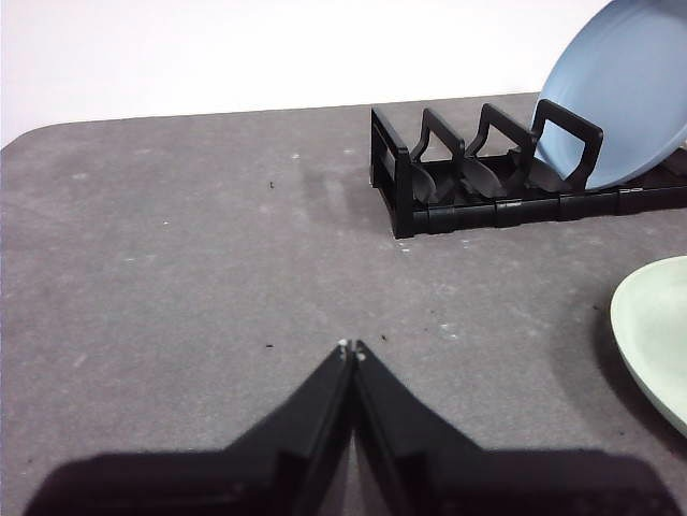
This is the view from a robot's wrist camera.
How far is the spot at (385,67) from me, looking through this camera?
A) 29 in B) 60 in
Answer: A
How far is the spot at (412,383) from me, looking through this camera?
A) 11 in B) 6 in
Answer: A
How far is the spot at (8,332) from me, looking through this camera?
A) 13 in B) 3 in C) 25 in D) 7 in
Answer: A
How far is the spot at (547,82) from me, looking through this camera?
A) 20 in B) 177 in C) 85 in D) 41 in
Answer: A
